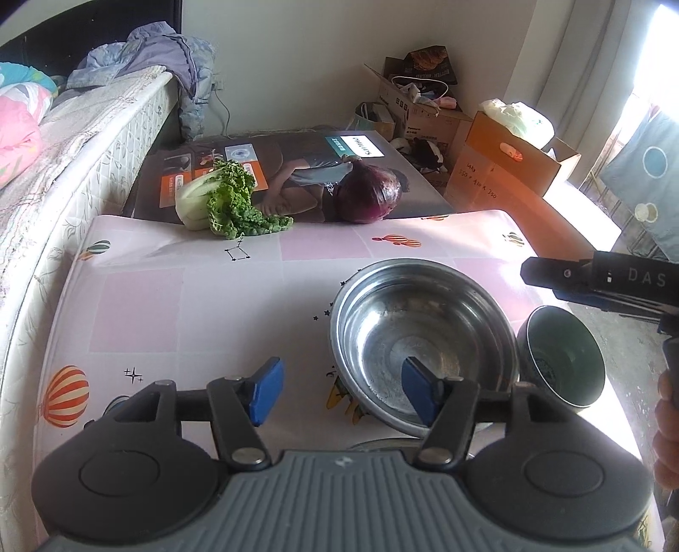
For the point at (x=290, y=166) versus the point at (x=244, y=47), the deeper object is the point at (x=244, y=47).
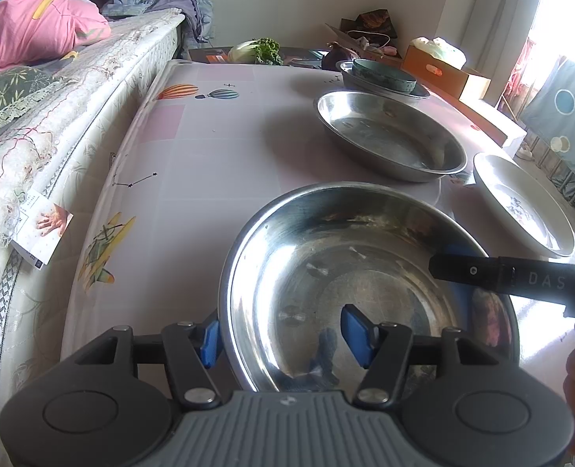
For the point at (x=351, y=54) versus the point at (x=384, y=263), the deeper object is the point at (x=351, y=54).
